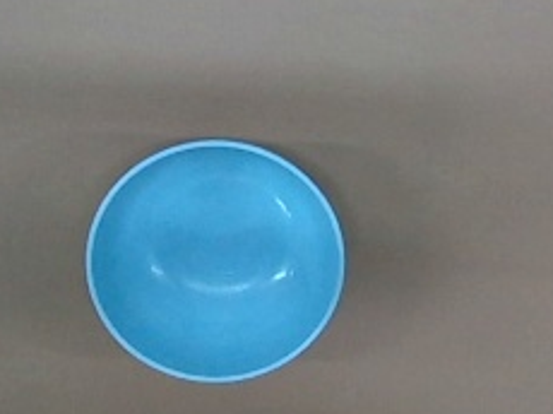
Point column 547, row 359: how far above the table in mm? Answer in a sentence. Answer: It's 0 mm up.
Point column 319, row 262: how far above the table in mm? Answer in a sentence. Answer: Its height is 23 mm.
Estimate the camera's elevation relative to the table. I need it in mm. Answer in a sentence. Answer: It's 516 mm up.
